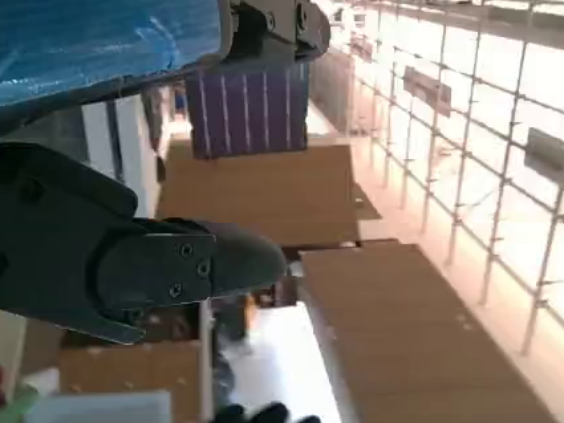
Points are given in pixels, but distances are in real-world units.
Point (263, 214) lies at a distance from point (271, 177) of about 8.9 in.
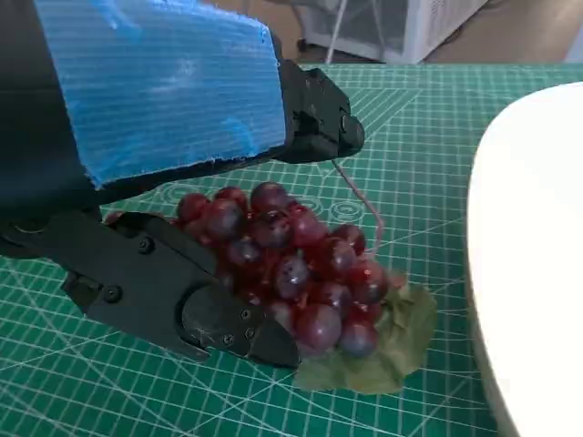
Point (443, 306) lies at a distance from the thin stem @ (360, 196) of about 3.4 in.
